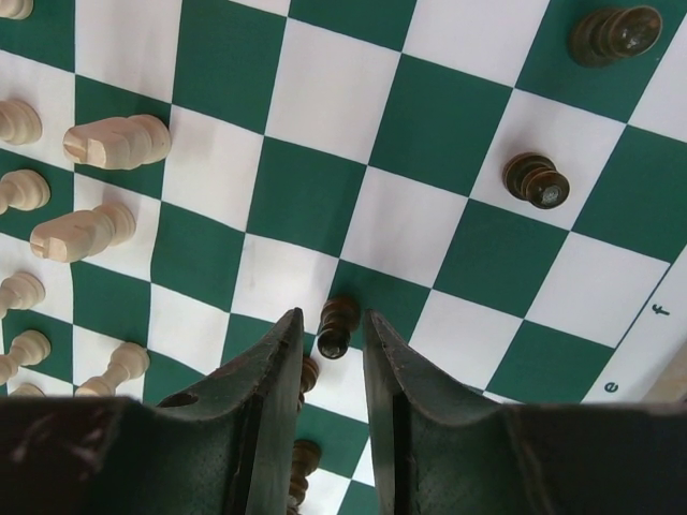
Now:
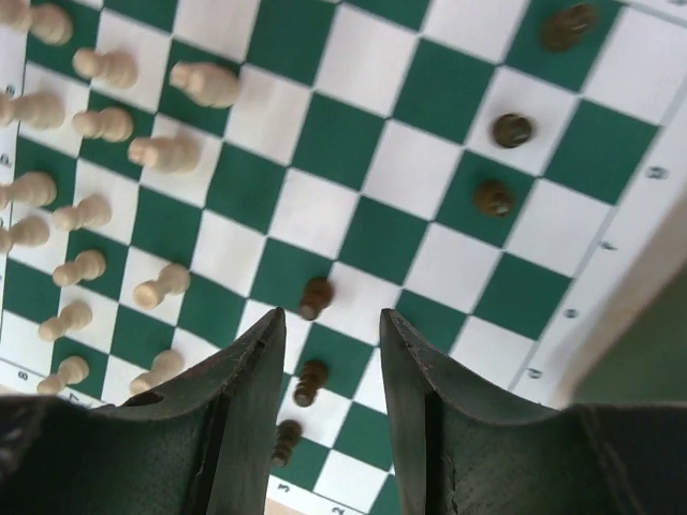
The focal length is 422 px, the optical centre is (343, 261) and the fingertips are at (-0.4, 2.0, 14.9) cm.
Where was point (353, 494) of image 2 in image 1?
out of view
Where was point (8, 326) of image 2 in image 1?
out of view
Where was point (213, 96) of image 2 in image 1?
[132, 159]
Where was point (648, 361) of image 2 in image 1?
out of view
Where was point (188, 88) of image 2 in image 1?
[88, 164]
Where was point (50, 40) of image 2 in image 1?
out of view
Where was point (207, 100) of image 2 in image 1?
[125, 165]
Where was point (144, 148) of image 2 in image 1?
[61, 229]
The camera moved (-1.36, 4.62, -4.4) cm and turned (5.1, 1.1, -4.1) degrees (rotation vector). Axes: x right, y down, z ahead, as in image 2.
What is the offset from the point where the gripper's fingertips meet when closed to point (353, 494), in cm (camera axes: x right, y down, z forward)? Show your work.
Match in image 1: out of view, so can't triangulate
Depth ≈ 25.7 cm
Right of the camera = (x - centre x) · depth / focal length = (353 - 343) · 25.7 / 422 = 0.6 cm
Down from the camera = (y - centre y) · depth / focal length = (494 - 261) · 25.7 / 422 = 14.2 cm
From the fingertips = (right, down, depth) - fingertips = (0.6, 14.2, 25.7) - (-0.4, 2.0, 14.9) = (1.0, 12.2, 10.8) cm
If I closed now, would that point be between the fingertips? no
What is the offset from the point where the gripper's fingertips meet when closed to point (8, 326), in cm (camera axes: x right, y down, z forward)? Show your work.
Match in image 1: out of view, so can't triangulate
Depth ≈ 26.2 cm
Right of the camera ≈ -21.1 cm
Down from the camera ≈ 4.1 cm
From the fingertips = (right, down, depth) - fingertips = (-21.1, 4.1, 26.2) - (-0.4, 2.0, 14.9) = (-20.7, 2.1, 11.3) cm
If I closed now, would that point be between the fingertips? no
